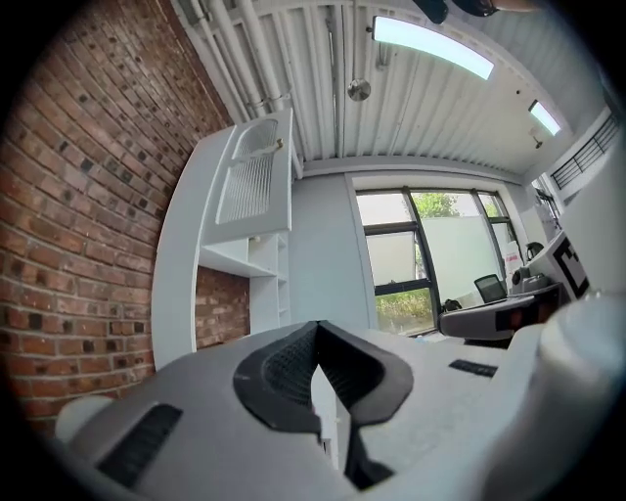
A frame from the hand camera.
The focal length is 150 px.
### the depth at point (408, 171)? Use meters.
1.899 m

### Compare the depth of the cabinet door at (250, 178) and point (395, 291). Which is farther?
point (395, 291)

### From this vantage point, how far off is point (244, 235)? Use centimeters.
36.9 cm

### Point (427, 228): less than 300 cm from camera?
yes

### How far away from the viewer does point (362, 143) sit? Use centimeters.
172.0 cm

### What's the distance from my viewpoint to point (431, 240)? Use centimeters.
195.0 cm

